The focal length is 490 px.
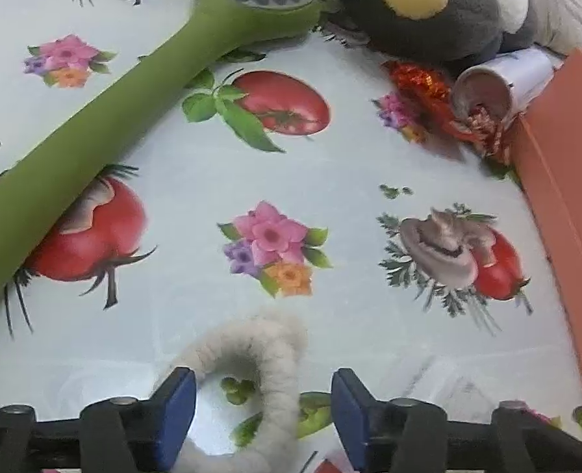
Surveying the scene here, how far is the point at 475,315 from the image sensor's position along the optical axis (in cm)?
27.4

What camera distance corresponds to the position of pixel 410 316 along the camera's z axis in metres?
0.26

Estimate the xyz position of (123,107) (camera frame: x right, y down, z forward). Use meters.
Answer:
(-0.086, -0.068, 0.237)

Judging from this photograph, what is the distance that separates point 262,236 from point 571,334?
0.750 ft

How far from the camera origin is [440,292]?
0.28 m

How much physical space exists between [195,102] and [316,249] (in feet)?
0.40

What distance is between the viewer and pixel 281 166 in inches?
11.34

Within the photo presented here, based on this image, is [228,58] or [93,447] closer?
[93,447]

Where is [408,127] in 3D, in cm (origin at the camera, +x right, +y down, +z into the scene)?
(9.2, -8.6, 36.9)

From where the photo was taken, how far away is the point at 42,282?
18.8 centimetres

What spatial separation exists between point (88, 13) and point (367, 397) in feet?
1.09

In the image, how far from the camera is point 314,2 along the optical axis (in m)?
0.37

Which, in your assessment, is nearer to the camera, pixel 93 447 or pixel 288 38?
pixel 93 447

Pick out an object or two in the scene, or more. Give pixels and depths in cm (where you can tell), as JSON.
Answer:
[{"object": "white rope ring", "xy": [250, 398]}, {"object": "long green massage brush", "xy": [58, 197], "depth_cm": 19.8}, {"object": "tablecloth", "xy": [162, 171], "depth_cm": 25.2}]

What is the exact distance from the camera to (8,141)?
225mm

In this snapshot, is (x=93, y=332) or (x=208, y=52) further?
(x=208, y=52)

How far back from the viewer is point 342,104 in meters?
0.35

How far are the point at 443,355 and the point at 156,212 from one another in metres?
0.17
